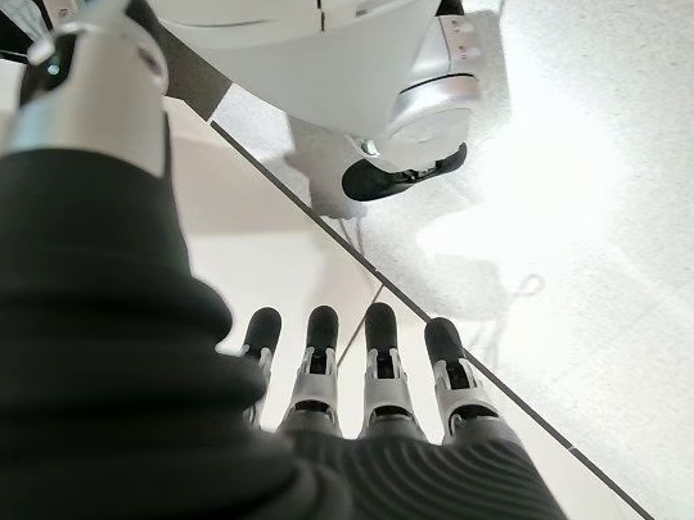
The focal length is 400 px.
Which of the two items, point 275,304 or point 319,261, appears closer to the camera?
point 275,304

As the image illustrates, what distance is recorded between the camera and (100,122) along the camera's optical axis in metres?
0.062

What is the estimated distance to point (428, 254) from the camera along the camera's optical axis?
0.599 m

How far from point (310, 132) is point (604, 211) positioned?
410mm

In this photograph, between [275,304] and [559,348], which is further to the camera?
[559,348]

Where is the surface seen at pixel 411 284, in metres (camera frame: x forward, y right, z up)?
(0.616, 0.099, -0.037)

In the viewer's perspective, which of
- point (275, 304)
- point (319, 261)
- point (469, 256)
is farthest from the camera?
point (469, 256)

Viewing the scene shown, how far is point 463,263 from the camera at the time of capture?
592 mm

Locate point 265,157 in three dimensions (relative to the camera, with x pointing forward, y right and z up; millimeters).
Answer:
(617, -127, 161)

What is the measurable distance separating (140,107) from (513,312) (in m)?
0.599

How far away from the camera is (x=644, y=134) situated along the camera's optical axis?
50.6 cm

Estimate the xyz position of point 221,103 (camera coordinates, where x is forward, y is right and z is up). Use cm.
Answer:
(61.8, -19.6, 24.5)

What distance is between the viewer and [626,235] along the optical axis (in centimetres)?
53.7

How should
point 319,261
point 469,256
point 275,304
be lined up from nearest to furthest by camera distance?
point 275,304, point 319,261, point 469,256

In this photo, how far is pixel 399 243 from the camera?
0.605m

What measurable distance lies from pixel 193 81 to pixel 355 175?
0.306m

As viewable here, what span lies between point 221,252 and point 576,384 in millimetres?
532

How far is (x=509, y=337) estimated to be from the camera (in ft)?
1.977

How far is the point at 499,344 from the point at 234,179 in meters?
0.441

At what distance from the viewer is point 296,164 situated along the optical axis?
2.002 ft

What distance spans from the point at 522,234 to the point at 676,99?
22.7 centimetres

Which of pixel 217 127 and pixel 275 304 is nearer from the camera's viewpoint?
pixel 275 304

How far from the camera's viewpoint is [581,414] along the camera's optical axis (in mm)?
608
